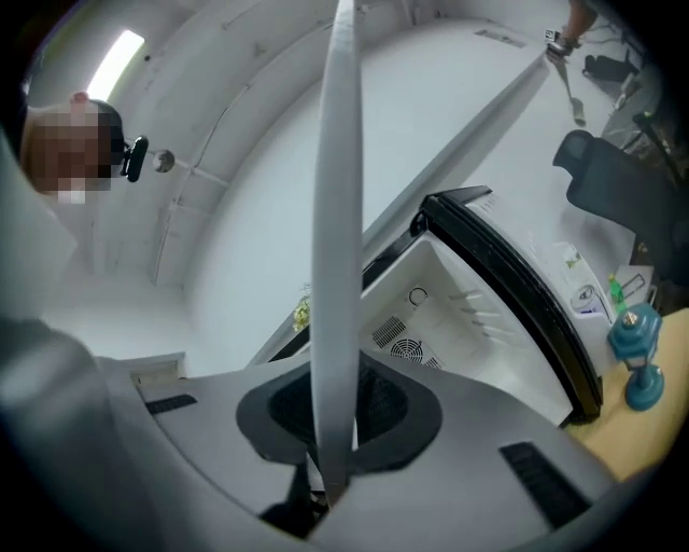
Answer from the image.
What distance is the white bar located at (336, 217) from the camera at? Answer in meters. 0.060
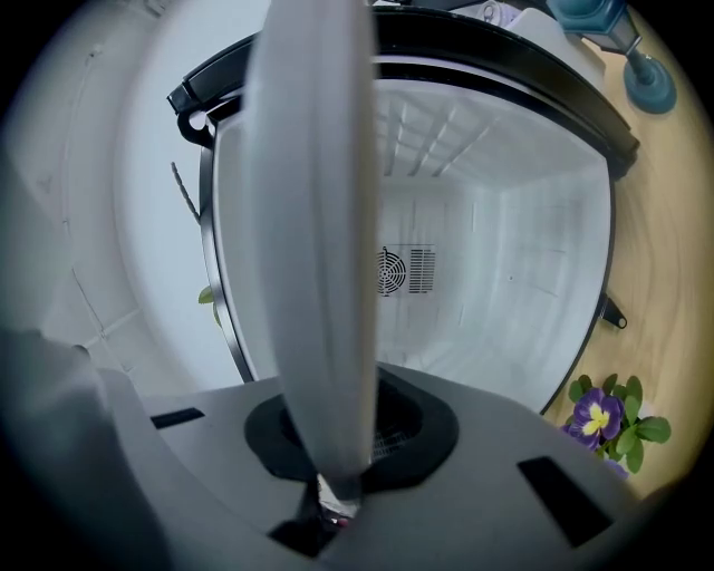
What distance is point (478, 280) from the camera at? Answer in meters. 0.310
